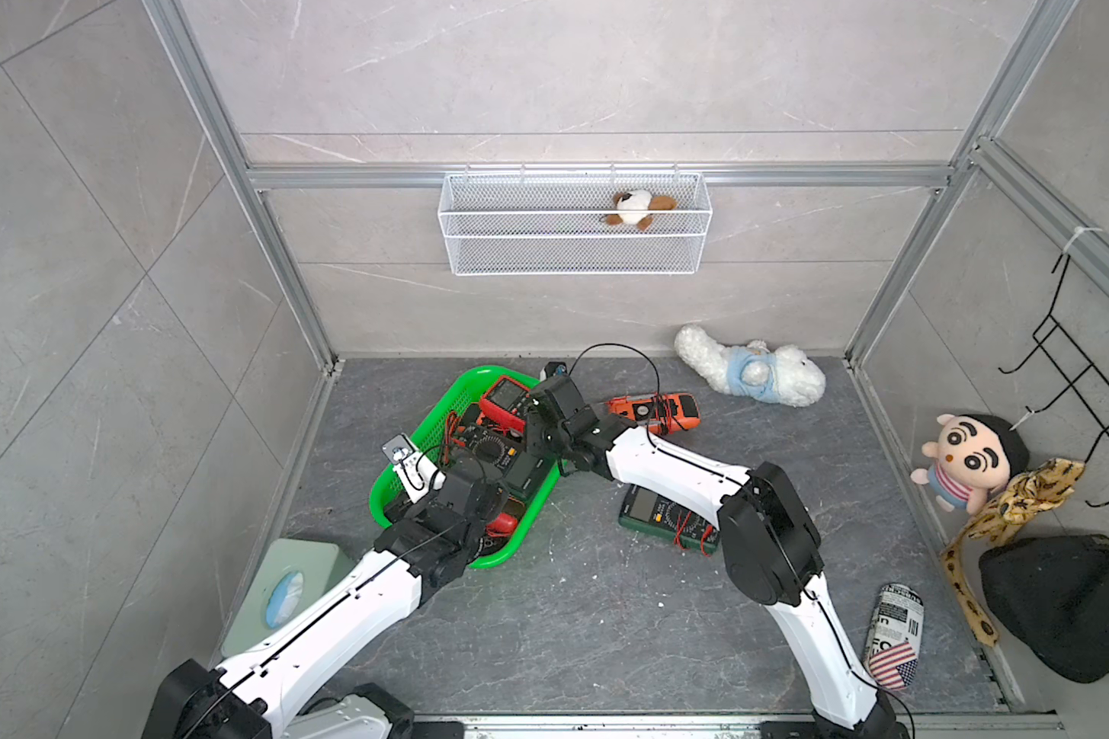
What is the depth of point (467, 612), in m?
0.876
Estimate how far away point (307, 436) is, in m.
1.157
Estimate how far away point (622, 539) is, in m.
0.954
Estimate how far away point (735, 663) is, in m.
0.827
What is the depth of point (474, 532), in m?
0.651
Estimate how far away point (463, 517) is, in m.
0.621
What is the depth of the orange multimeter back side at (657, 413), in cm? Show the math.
Edges: (613, 413), (701, 413)
Physical span ≈ 17.4 cm
Span in pixels = 701 - 613 = 88 px
Focal length ≈ 560 px
Depth = focal length * physical span / span in pixels = 560 * 17.4 / 88 = 110.7 cm
